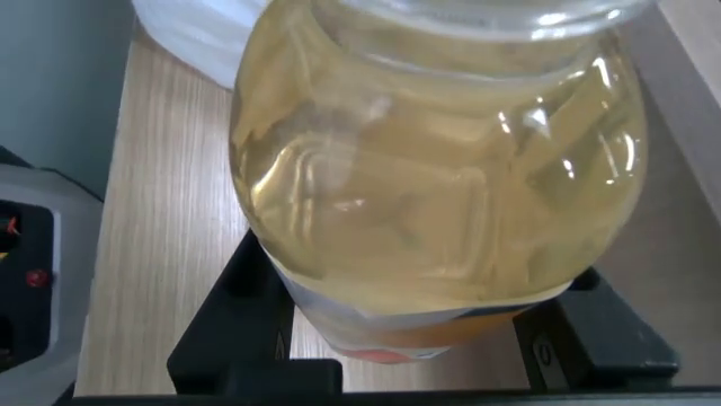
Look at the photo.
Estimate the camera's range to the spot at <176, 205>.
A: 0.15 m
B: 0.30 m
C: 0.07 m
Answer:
B
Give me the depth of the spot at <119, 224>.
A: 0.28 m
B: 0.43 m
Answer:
A
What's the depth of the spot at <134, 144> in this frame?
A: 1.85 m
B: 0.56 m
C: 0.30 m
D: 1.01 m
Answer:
C
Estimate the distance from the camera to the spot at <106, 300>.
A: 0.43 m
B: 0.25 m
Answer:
B
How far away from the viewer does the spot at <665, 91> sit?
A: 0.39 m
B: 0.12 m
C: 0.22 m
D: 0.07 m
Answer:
C
